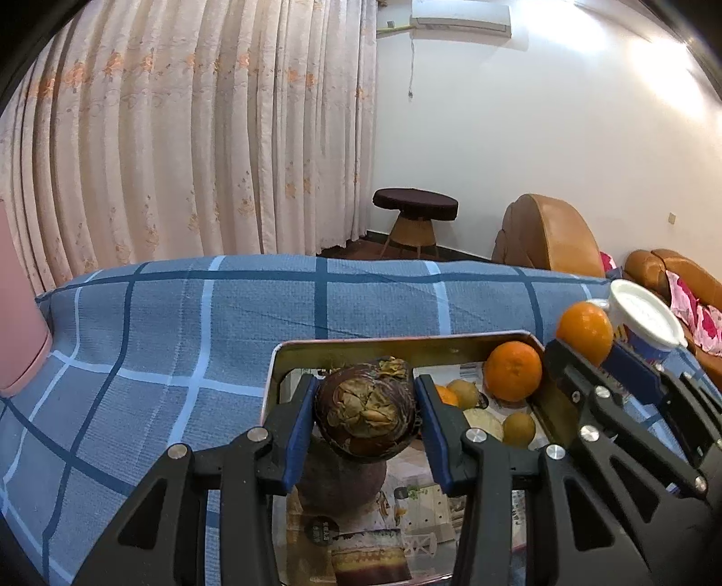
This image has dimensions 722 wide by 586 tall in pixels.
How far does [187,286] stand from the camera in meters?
0.225

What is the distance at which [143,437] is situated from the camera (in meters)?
0.142

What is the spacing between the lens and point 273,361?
0.163 meters

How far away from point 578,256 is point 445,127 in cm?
166.5

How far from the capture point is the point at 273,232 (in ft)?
4.712

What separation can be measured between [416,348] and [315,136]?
69.19 inches

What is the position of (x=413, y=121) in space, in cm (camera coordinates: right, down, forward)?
(42.5, -161.2, 193.0)

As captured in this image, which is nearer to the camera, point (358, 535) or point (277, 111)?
point (358, 535)

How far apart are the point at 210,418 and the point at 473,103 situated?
8.183ft

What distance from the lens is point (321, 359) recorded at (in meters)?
0.196

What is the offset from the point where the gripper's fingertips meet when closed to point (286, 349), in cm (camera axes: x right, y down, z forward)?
(-5.1, -0.9, 5.0)

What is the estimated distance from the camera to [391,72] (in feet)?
5.633

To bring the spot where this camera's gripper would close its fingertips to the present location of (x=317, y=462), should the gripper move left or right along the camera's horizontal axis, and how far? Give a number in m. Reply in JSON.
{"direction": "left", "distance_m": 0.021}

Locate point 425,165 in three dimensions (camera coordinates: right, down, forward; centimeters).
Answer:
(53.5, -124.9, 211.6)

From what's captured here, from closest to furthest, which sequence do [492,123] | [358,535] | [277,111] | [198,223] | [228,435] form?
[358,535], [228,435], [198,223], [277,111], [492,123]

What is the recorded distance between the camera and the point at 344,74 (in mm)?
1439

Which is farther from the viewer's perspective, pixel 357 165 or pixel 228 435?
pixel 357 165

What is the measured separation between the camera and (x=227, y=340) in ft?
0.716

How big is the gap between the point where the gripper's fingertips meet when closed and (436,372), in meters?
0.103

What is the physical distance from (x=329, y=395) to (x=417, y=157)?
8.077 ft

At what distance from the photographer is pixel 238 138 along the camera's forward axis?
96.2 cm

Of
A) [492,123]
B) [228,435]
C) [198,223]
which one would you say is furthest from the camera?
[492,123]

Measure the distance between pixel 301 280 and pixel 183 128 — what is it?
106.1 cm

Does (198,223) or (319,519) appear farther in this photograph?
(198,223)

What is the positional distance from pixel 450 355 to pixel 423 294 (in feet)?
0.202

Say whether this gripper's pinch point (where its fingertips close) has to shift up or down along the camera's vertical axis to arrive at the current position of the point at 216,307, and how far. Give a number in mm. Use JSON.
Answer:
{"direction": "up", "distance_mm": 38}

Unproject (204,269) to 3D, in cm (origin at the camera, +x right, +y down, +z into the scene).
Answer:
(-15.3, -4.0, 23.5)
